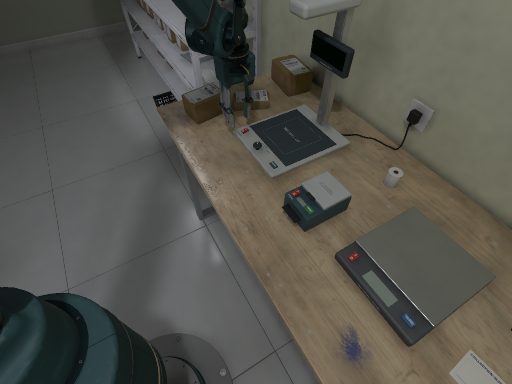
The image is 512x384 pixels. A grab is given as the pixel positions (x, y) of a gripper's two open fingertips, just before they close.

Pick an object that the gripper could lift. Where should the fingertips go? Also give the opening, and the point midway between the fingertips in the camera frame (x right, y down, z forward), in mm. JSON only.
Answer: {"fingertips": [[382, 174], [402, 183]], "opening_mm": 64, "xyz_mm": [437, -42, 905]}

